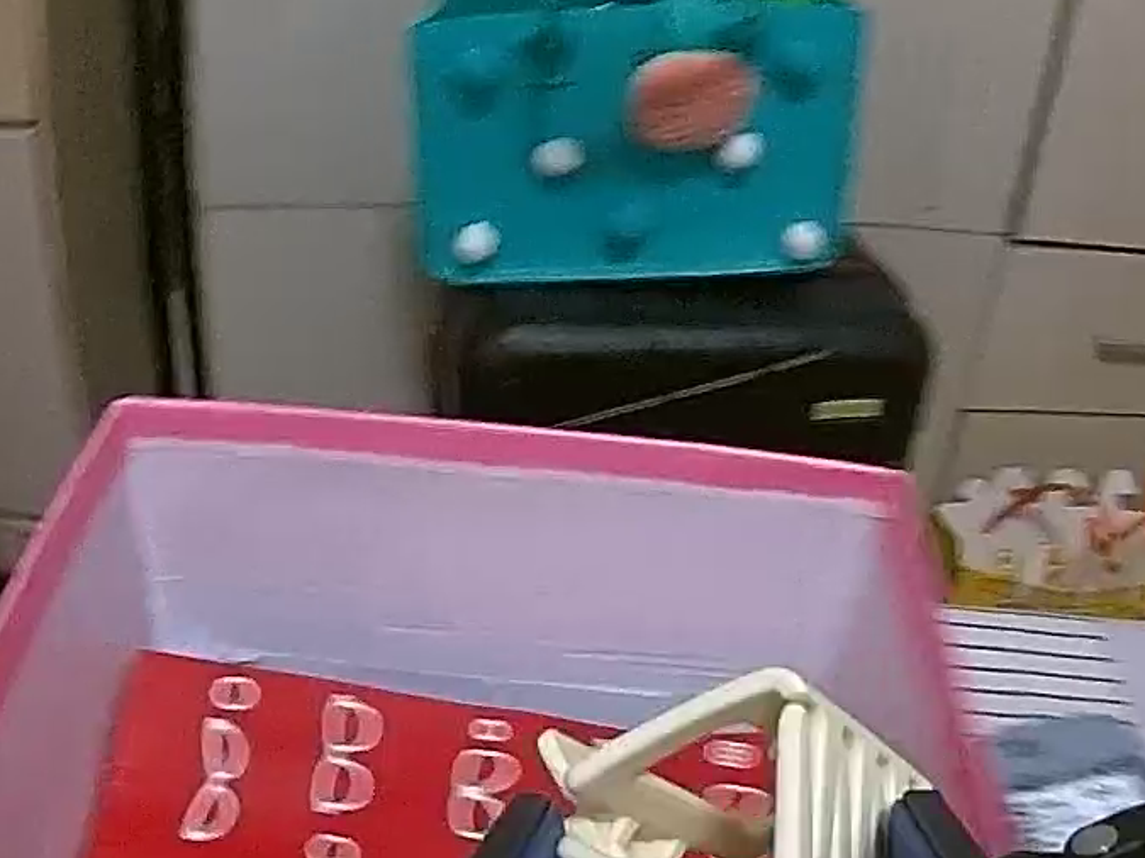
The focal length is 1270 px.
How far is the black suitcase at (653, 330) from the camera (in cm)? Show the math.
True size ≈ 36.1 cm
Edge pixels: (435, 306), (934, 362)
Apparent size = √((934 - 435)² + (362 - 306)²) = 502 px
Depth = focal length × true size / apparent size = 1270 × 36.1 / 502 = 91.3 cm
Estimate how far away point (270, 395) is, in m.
1.063
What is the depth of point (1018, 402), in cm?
122.7
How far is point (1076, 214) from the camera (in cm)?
110.1
